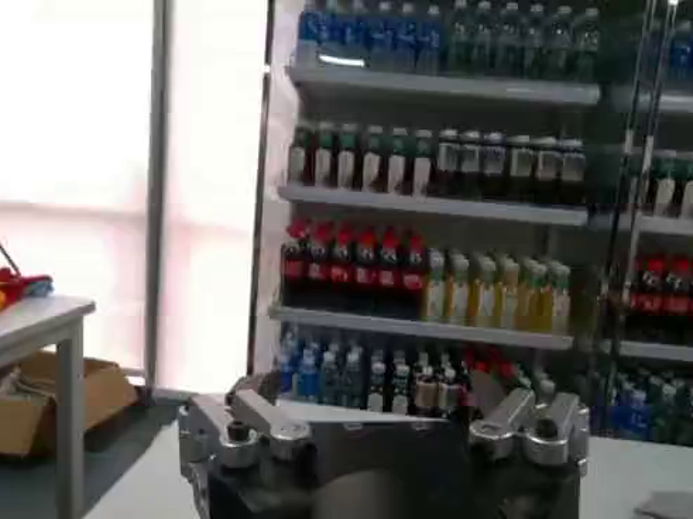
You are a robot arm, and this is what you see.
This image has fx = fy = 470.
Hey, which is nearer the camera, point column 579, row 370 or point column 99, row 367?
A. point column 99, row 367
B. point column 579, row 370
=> B
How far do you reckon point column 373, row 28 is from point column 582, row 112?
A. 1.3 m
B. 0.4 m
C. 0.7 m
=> C
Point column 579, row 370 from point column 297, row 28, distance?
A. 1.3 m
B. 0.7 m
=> A
